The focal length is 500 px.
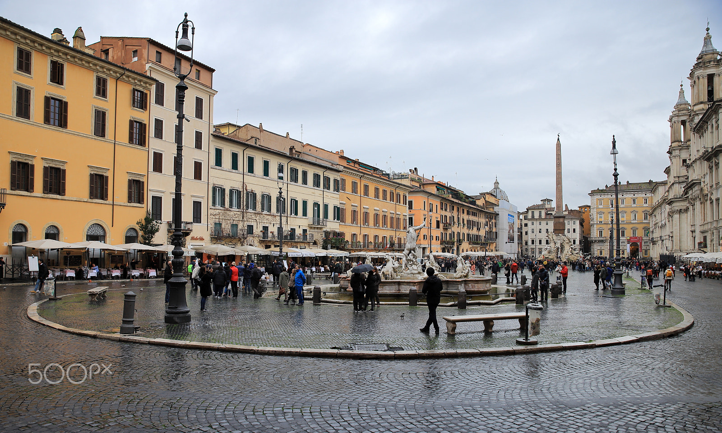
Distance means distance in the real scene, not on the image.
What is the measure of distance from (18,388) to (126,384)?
125 cm

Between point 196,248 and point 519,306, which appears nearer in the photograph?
point 519,306

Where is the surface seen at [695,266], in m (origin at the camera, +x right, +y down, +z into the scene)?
(31.00, 4.63, 46.59)

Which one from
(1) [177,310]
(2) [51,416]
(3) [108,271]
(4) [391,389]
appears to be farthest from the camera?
(3) [108,271]

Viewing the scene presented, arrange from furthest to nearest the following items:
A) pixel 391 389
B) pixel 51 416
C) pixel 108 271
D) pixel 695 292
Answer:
1. pixel 108 271
2. pixel 695 292
3. pixel 391 389
4. pixel 51 416

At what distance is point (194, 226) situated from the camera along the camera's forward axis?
124 ft

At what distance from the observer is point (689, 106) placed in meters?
73.1

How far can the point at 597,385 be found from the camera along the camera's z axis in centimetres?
682

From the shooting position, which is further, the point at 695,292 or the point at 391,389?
the point at 695,292

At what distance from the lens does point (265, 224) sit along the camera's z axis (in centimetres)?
4384

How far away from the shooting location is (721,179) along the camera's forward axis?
43.7 m

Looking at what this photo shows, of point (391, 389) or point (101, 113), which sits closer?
point (391, 389)

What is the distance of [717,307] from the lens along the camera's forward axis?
1695cm

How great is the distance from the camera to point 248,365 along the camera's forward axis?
25.9ft

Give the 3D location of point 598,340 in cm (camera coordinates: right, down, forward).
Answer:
(474, 248, 1004)

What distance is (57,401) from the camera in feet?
19.2

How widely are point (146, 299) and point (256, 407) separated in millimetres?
14152

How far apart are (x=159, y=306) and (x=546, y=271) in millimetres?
14382

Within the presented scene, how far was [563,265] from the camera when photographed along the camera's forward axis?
23078 millimetres

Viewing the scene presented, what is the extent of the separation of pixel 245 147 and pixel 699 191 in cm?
4721

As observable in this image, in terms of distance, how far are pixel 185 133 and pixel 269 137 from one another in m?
11.8

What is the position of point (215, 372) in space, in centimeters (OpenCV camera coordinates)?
(-215, 231, 744)

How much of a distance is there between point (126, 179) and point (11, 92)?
8233mm
